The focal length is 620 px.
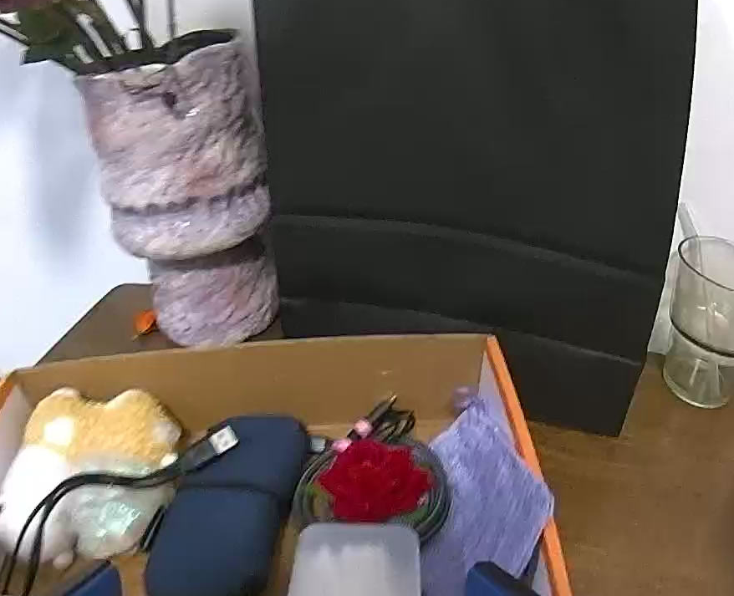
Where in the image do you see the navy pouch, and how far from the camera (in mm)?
[223, 519], 305 mm

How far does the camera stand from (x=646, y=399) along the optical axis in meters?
0.428

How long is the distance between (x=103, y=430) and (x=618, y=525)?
31.8 cm

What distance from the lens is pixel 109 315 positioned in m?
0.553

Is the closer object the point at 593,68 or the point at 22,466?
the point at 593,68

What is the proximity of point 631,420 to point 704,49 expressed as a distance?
0.267 meters

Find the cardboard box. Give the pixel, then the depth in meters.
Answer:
[500,362], 0.351 meters

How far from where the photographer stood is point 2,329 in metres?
0.770

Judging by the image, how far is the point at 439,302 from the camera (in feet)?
1.330

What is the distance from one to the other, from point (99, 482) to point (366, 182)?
23.5 centimetres

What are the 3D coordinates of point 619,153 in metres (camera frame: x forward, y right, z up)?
(0.309, 0.135, 0.082)

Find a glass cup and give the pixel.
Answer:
[715,322]

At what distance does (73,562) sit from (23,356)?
1.894 ft

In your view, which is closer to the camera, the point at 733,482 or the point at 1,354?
the point at 733,482

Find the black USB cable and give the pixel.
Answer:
[105,478]

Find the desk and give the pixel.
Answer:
(711, 506)

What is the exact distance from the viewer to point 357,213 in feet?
1.287

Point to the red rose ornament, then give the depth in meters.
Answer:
(370,481), 0.323 meters

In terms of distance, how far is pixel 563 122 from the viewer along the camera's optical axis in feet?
1.041

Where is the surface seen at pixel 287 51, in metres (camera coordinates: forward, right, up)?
(0.349, -0.043, 0.149)

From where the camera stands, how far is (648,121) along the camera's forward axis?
0.293m

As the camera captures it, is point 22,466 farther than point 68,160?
No

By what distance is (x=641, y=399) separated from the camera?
0.428 meters
